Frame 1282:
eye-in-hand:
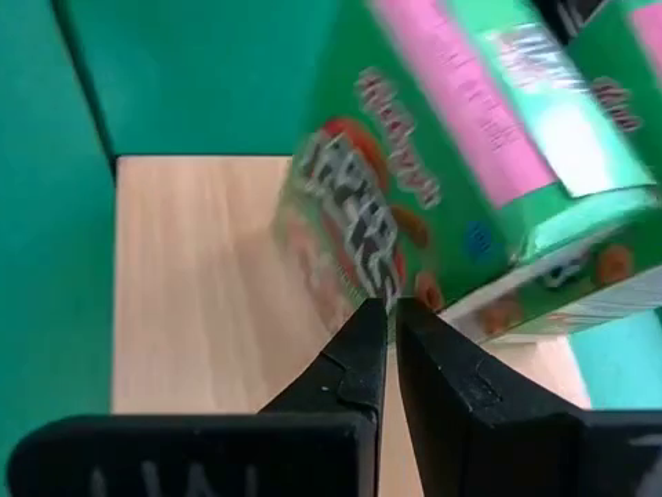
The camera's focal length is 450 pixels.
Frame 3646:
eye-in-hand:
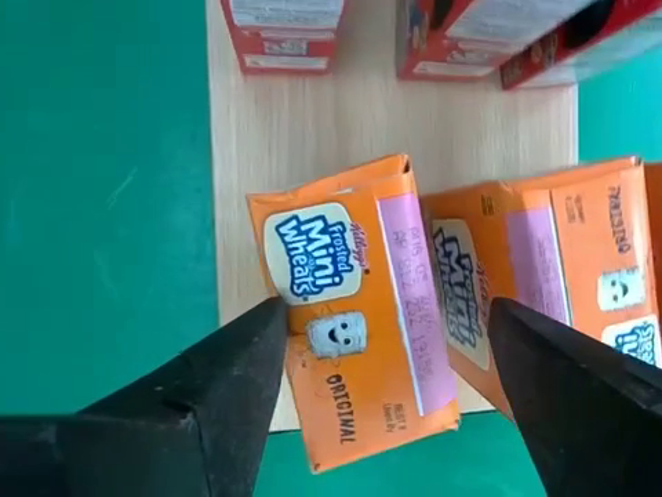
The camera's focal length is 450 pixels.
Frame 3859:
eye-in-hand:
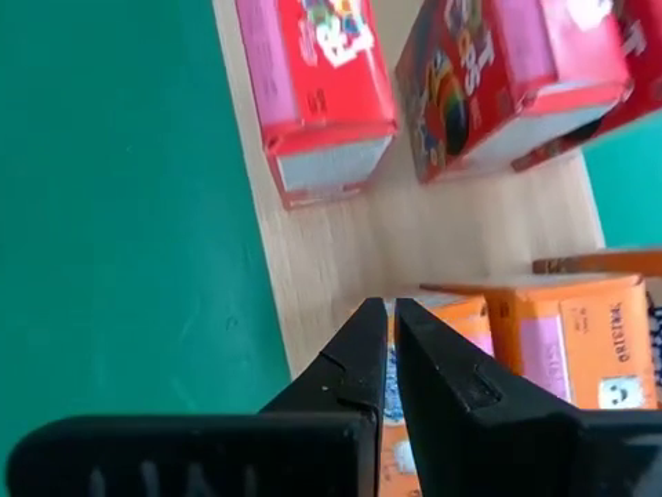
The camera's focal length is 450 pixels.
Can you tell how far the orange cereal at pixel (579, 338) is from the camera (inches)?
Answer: around 5.1 inches
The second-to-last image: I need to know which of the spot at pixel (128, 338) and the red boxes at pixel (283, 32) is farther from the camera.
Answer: the spot at pixel (128, 338)
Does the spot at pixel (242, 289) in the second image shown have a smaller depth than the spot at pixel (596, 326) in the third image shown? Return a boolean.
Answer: false
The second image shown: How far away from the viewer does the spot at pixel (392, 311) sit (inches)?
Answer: around 4.2 inches
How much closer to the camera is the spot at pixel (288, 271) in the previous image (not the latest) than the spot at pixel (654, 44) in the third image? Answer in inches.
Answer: 1.4 inches
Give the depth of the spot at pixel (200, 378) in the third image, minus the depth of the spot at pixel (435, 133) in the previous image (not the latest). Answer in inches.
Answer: 2.2 inches
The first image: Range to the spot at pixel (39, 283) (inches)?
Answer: around 8.2 inches
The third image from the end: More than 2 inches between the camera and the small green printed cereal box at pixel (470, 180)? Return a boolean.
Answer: true
